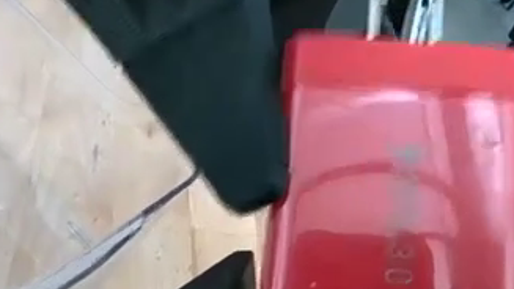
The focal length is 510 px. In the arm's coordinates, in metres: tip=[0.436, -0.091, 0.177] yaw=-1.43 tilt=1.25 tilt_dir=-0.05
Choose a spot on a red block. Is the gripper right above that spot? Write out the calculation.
Red block: at (400, 197)
Going straight down, the gripper lands at: (368, 266)
Gap right in the image ~ -0.007 m (measured parallel to the ground, though from here the point appears right of the landing spot)
Gap up in the image ~ -0.002 m
Image right, in the arm's axes = (cos(yaw), sin(yaw)) = (cos(-1.43), sin(-1.43)) = (0.140, -0.990)
Image up, in the arm's axes = (-sin(yaw), cos(yaw)) = (0.990, 0.140)
Move = gap right * image right + gap up * image up = -0.007 * (0.140, -0.990) + (-0.002) * (0.990, 0.140) = (-0.003, 0.007) m
Target = tip + move = (0.436, -0.091) + (-0.003, 0.007) = (0.433, -0.084) m
Length of the move = sqrt((-0.003)**2 + 0.007**2) = 0.008 m
Lined up (within 0.02 m)? 0.008 < 0.02, so yes
